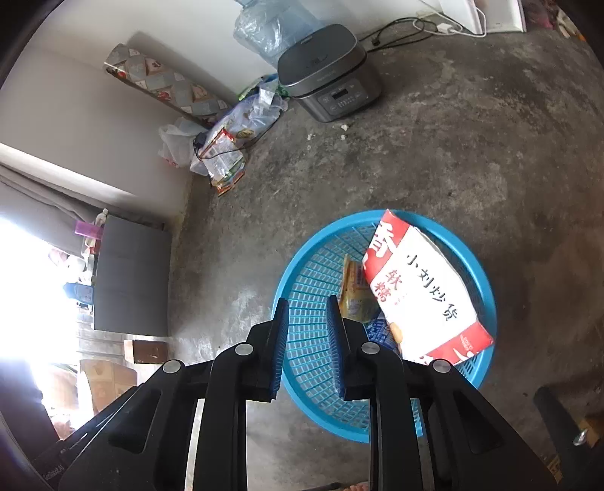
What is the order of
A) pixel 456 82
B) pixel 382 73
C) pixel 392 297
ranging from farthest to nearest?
pixel 382 73, pixel 456 82, pixel 392 297

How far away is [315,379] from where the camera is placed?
27.0 centimetres

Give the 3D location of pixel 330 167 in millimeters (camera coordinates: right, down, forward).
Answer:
(54, -207, 577)

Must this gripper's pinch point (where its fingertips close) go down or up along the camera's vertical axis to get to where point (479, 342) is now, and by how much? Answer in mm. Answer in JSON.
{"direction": "down", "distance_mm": 46}

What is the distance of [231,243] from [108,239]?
2.289 ft

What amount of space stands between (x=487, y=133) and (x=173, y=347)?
1.37 m

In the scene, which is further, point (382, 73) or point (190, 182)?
point (190, 182)

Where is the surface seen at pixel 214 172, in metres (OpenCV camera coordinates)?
(-0.381, -0.309, 0.861)

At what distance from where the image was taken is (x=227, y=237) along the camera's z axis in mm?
775

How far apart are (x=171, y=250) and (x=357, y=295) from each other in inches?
43.92

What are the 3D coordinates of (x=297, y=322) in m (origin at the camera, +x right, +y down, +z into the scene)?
(-0.015, 0.100, 0.302)

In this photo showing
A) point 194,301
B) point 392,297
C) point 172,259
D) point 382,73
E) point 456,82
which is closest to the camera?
point 392,297

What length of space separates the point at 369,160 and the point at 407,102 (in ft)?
0.67

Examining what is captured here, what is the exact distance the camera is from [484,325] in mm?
157

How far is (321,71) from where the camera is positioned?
1.344ft

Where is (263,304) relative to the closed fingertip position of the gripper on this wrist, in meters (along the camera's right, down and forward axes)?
(-0.122, 0.113, 0.475)

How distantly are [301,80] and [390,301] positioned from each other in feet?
1.62

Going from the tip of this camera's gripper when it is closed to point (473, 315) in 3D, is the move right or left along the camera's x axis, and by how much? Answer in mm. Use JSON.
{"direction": "right", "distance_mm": 143}

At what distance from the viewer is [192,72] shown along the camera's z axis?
804mm

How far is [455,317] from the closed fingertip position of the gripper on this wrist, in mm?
147

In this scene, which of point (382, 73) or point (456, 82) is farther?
point (382, 73)

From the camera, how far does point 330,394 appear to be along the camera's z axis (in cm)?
25.3

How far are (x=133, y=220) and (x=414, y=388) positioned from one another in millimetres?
1333

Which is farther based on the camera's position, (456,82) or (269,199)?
(269,199)

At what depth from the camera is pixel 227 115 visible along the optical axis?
2.799 feet

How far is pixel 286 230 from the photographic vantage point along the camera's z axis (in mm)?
616

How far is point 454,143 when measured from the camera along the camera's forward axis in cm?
39.6
